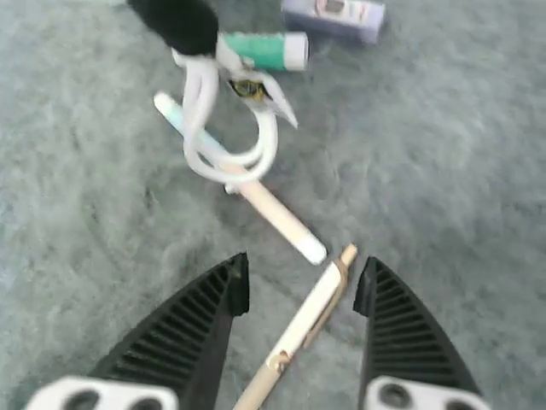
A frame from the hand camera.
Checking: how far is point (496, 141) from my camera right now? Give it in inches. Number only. 8.1
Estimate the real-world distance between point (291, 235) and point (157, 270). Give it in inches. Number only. 3.3
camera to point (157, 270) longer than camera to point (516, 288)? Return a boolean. true
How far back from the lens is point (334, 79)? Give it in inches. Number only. 9.0
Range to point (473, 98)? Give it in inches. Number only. 8.4
